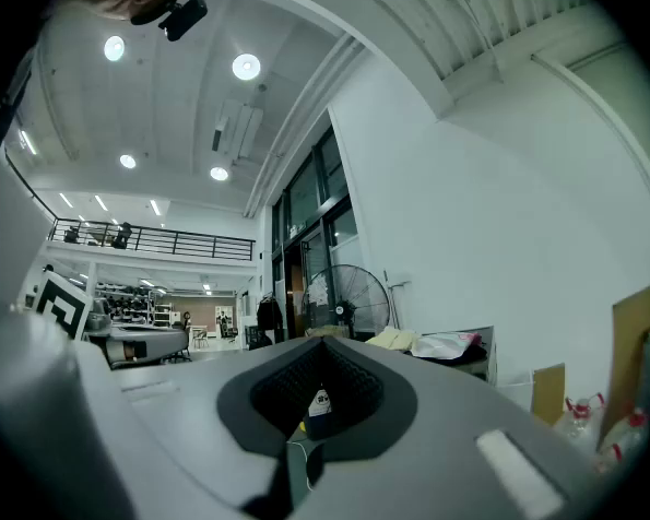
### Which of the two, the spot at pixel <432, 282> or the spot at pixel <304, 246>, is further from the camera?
The spot at pixel <304, 246>

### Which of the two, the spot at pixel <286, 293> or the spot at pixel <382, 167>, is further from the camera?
The spot at pixel <286, 293>

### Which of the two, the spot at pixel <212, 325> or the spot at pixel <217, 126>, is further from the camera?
The spot at pixel <212, 325>

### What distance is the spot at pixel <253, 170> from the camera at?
Approximately 4.49 meters

